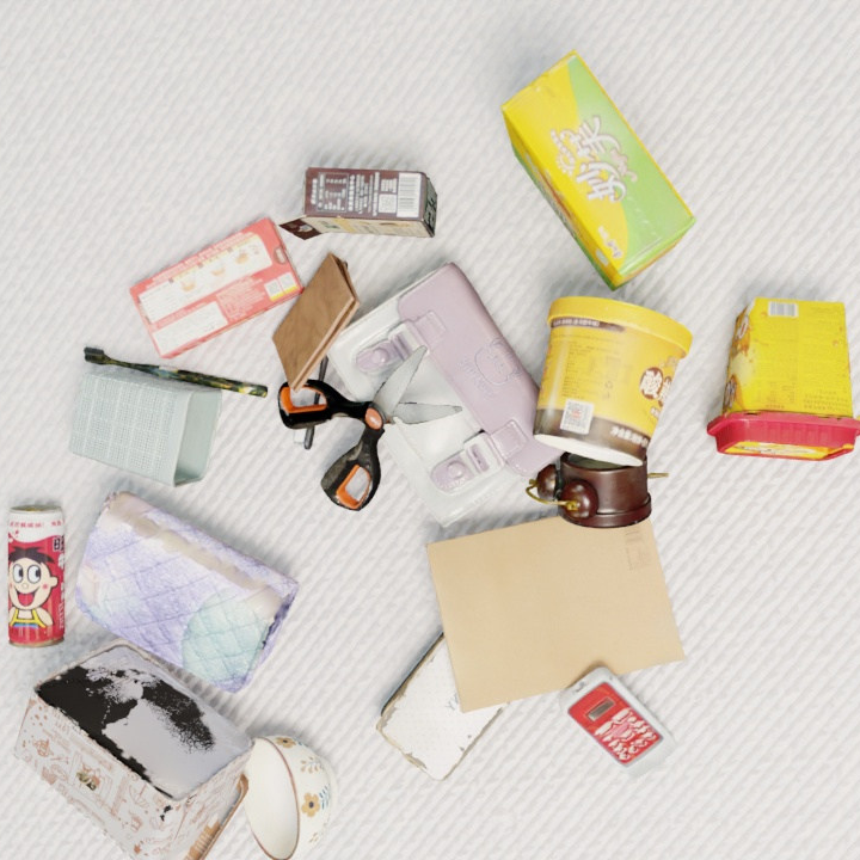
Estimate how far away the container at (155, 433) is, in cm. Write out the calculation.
Edge pixels: (73, 412), (212, 443)
Actual span ≈ 13.3 cm
Span in pixels = √((212 − 73)² + (443 − 412)²) = 142 px
Focal length ≈ 1100 px
Depth = focal length × actual span / span in pixels = 1100 × 13.3 / 142 = 103.0 cm
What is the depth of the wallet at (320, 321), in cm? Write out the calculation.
Edge pixels: (349, 273), (283, 369)
Actual span ≈ 10.4 cm
Span in pixels = √((349 − 283)² + (369 − 273)²) = 116 px
Depth = focal length × actual span / span in pixels = 1100 × 10.4 / 116 = 98.6 cm
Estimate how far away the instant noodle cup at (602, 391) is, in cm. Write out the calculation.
Edge pixels: (626, 302), (587, 459)
Actual span ≈ 13.3 cm
Span in pixels = √((626 − 587)² + (459 − 302)²) = 162 px
Depth = focal length × actual span / span in pixels = 1100 × 13.3 / 162 = 90.3 cm
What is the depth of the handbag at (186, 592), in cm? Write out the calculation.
Edge pixels: (86, 544), (272, 643)
Actual span ≈ 19.7 cm
Span in pixels = √((272 − 86)² + (643 − 544)²) = 211 px
Depth = focal length × actual span / span in pixels = 1100 × 19.7 / 211 = 102.7 cm
